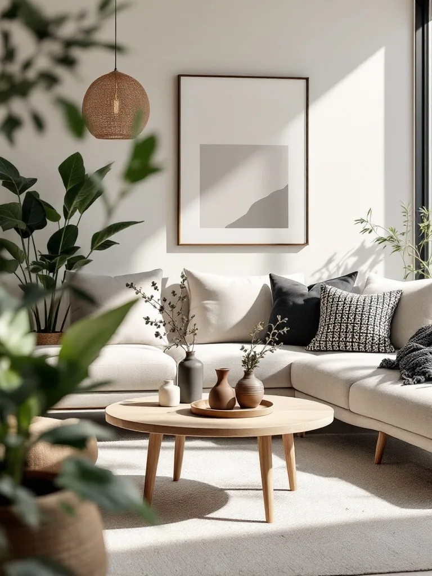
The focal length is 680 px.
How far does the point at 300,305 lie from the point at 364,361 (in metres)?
0.84

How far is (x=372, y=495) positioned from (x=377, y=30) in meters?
3.79

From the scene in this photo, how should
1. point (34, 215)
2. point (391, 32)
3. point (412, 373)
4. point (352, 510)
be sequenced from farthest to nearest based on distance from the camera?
point (391, 32) → point (34, 215) → point (412, 373) → point (352, 510)

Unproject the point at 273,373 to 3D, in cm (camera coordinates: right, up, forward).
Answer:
(34, -51, 402)

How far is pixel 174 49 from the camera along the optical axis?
498cm

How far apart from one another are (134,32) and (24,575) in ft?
16.1

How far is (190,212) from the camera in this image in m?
4.99

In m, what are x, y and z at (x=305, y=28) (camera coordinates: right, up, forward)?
(0.68, 1.97, 5.13)

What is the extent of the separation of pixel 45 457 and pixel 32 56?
1912 mm

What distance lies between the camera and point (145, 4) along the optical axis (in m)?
4.96

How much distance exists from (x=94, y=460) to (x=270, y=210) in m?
2.91

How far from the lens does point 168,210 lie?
5.00 meters

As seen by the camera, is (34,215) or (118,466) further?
(34,215)

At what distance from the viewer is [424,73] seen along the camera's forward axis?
5250 millimetres

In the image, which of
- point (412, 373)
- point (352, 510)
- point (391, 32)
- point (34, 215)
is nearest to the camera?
point (352, 510)

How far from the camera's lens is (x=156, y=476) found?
10.3 feet

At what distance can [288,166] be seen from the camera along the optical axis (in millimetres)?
5117

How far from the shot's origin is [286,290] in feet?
15.0

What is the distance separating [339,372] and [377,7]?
3.16 meters

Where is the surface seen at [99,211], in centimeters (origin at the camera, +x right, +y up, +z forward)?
(-84, 55, 490)

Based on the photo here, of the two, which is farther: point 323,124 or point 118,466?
point 323,124

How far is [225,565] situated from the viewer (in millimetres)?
2109

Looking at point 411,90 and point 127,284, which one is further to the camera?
point 411,90
